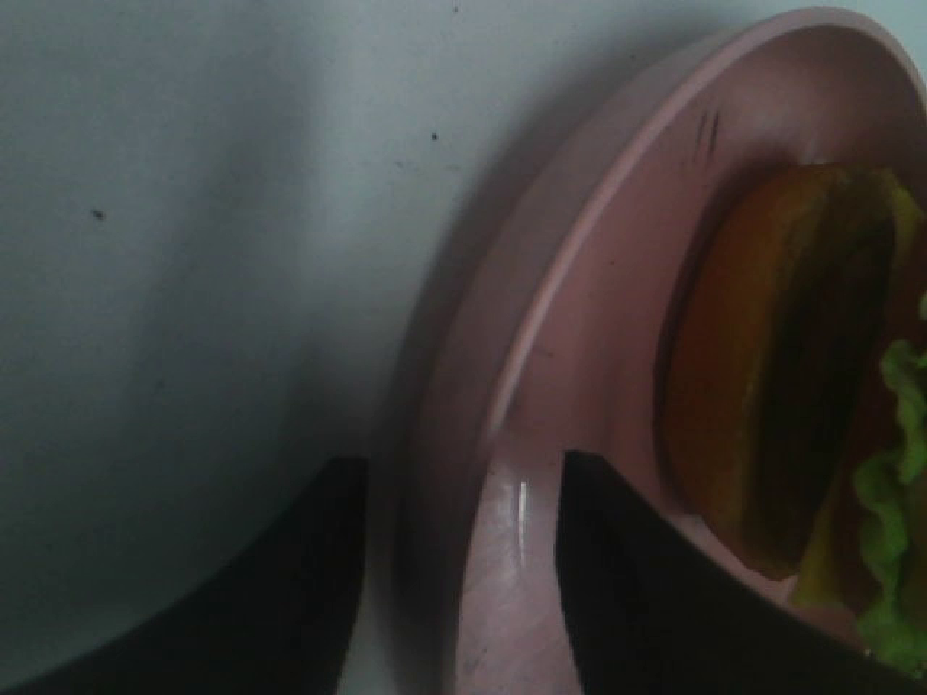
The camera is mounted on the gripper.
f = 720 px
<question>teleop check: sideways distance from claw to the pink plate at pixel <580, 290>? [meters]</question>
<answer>The lateral shift required before the jaws line up with the pink plate at pixel <580, 290> is 0.024 m to the right.</answer>
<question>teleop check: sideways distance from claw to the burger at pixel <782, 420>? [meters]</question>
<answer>The lateral shift required before the jaws line up with the burger at pixel <782, 420> is 0.067 m to the right.</answer>
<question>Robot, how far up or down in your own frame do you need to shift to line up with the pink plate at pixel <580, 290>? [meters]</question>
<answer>In the gripper frame, the vertical correction needed to align with the pink plate at pixel <580, 290> is 0.025 m up.</answer>
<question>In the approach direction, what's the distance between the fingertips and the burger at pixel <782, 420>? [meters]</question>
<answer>The axial distance from the jaws to the burger at pixel <782, 420> is 0.031 m.</answer>
